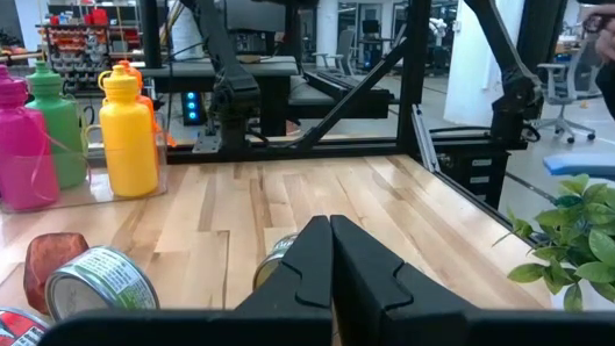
How far from the camera would you say the spot at (69, 38) is? Use a full sentence. The camera sees the spot at (69, 38) at a depth of 3585 millimeters.
Work out which of the spot at (224, 189) and the spot at (118, 29) is closer to the camera. Use a full sentence. Looking at the spot at (224, 189) and the spot at (118, 29), what sits nearer the lens is the spot at (224, 189).
Guess how far the spot at (586, 121) is from the lens. Use a full sentence. As far as I can tell, the spot at (586, 121) is 4001 millimeters from the camera.
Depth difference? the spot at (338, 179) vs. the spot at (250, 214). Use a full sentence. The depth gap between the spot at (250, 214) and the farther spot at (338, 179) is 128 millimeters.
what depth is the spot at (69, 293) at
Use a full sentence. The camera sees the spot at (69, 293) at a depth of 269 millimeters.
